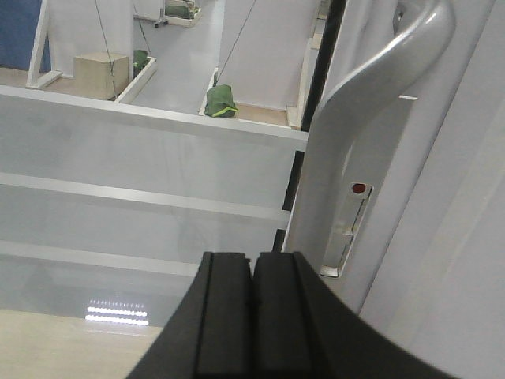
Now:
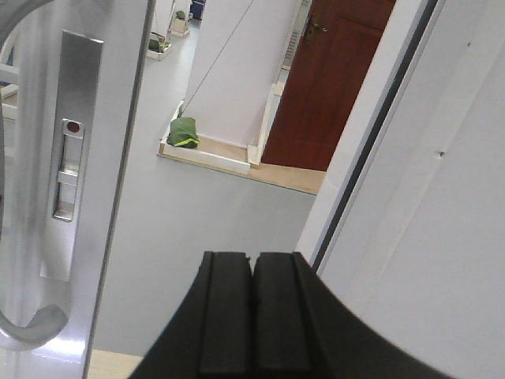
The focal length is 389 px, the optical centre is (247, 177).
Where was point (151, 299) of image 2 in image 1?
hidden
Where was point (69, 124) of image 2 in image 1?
moved
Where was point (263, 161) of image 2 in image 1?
[304, 122]
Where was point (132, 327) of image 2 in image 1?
hidden
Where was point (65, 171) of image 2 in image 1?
moved
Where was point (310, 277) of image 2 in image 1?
on the gripper
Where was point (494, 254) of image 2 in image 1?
out of view
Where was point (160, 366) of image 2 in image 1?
on the gripper
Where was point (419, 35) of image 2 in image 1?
out of view
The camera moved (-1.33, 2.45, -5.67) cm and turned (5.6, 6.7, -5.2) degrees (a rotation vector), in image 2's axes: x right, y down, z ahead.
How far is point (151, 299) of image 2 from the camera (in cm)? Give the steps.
In image 1: hidden, so can't triangulate
Depth by eye ≈ 149.0 cm
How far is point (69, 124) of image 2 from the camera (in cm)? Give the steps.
In image 1: it moved, so can't triangulate
Depth by eye ≈ 28.0 cm
